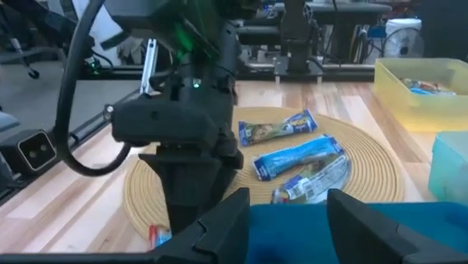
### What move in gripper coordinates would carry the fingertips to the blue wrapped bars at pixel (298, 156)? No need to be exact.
right: 3 cm; down: 8 cm; forward: 24 cm

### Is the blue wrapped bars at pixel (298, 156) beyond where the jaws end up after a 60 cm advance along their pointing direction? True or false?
false

